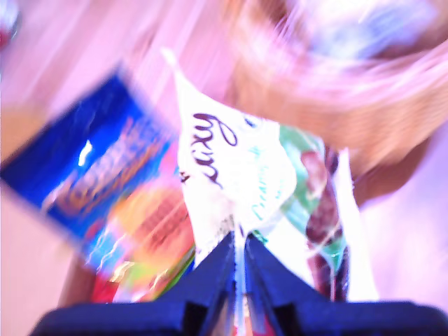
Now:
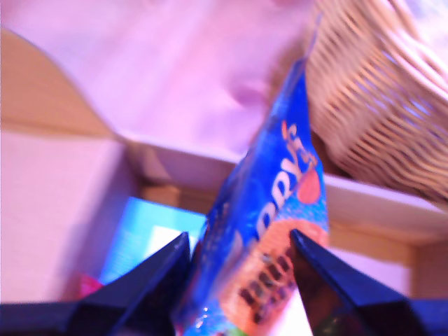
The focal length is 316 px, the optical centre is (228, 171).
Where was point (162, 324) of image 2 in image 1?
on the gripper
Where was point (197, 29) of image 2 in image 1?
[164, 87]
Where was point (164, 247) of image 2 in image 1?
on the gripper
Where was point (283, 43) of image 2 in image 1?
[226, 82]
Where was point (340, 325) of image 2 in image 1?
on the gripper
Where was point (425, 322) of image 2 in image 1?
on the gripper
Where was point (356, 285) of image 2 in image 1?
on the gripper
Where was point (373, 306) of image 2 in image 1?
on the gripper
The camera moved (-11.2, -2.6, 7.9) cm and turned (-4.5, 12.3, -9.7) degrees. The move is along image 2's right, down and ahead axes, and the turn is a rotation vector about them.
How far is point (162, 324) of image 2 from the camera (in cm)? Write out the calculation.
Same point in image 1: it moves with the camera, so can't triangulate
Estimated depth ≈ 9.9 cm
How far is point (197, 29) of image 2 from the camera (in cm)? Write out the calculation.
Same point in image 1: (164, 87)
Lens distortion: small
Without the rotation = (164, 87) rotated by (4.5, -12.3, 9.7) degrees = (106, 37)
Parallax in x = 106 − 197 = -91 px
Pixels from centre = 106 − 228 = -122 px
Depth = (focal length × move right − pixels from centre × move ahead) ÷ parallax = (316 × (-11.2) − (-122) × 7.9) ÷ (-91) = (-3539.2 − (-963.8)) ÷ (-91) = -2575.4 ÷ (-91) = 28.3 cm
